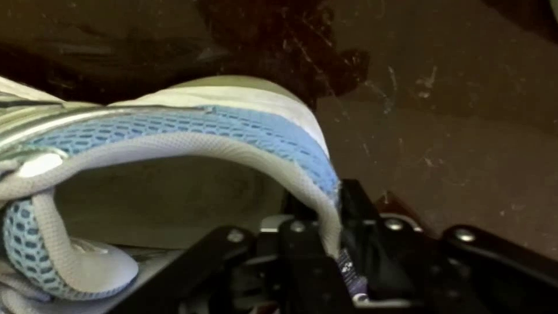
Depth reading at the surface at <462, 293>? Reply in plain English.

It's about 3.7 inches away.

Determine whether the surface at <478, 199> or the surface at <152, 17> is closer to the camera. Reply in plain English.

The surface at <152, 17> sits closer.

Report the depth value at the surface at <25, 239>. Reply in plain English.

It's about 5.1 inches away.

Tell me how far it is between the surface at <494, 101> and the surface at <478, 199>. Reply in plain English.

Straight line: 2.4 inches.

Distance of the surface at <494, 101> from the lens? Reply in plain English.

Somewhere near 9.4 inches.

